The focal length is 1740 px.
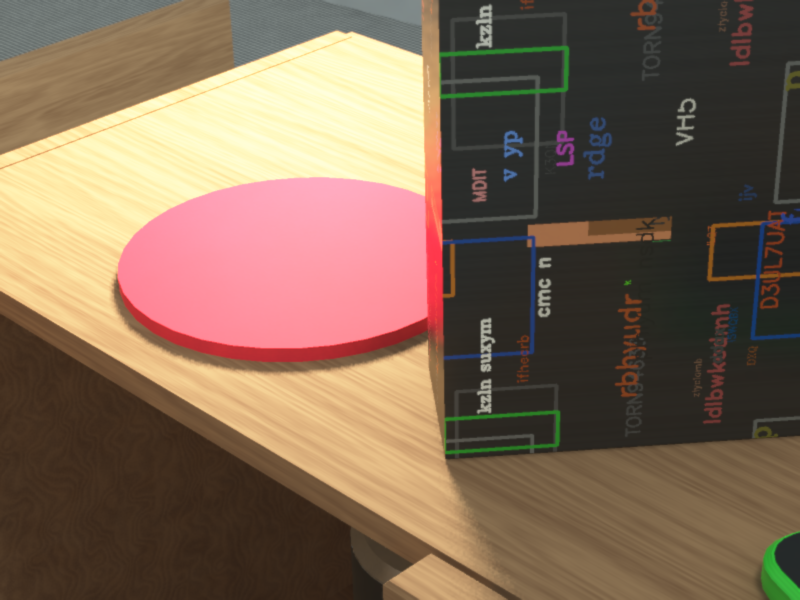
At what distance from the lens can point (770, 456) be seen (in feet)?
1.26

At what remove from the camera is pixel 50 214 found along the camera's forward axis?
49.9 cm

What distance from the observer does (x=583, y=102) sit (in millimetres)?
346

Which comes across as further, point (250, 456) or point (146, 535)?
point (146, 535)

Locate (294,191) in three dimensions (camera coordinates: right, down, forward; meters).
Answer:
(-0.030, -0.031, 0.499)

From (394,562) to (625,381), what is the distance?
19.9 centimetres

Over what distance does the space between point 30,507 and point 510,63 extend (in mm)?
304

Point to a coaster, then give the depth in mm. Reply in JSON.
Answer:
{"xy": [283, 270], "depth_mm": 458}

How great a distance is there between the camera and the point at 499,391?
37.9 cm

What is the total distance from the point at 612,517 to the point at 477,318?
0.05m

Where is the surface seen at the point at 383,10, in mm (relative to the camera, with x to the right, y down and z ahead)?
(-38, -659, 3951)

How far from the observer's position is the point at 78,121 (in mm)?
939

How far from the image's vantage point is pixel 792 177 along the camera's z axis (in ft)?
1.18

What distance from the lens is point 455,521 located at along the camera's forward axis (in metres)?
0.37

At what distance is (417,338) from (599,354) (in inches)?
2.73

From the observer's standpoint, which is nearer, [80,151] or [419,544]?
[419,544]

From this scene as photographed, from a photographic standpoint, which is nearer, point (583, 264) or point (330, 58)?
point (583, 264)

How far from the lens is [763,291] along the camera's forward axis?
0.37m
